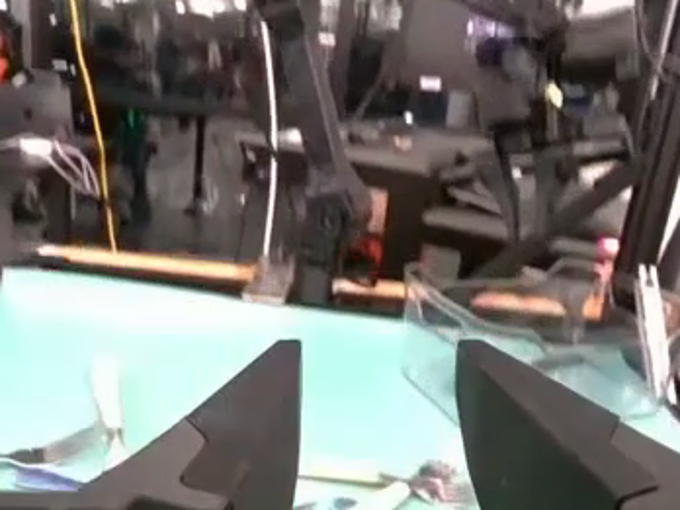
Q: Who's closer to the camera, the spot at 487,389 or the spot at 63,202?
A: the spot at 63,202
B: the spot at 487,389
A: B
Q: Guess how far the spot at 342,481 is from the lens.
A: 73.7 cm
B: 118.4 cm
C: 45.8 cm
A: C
Q: Depth of the spot at 200,215 from the viewer?
A: 364.8 cm
B: 238.7 cm
A: A
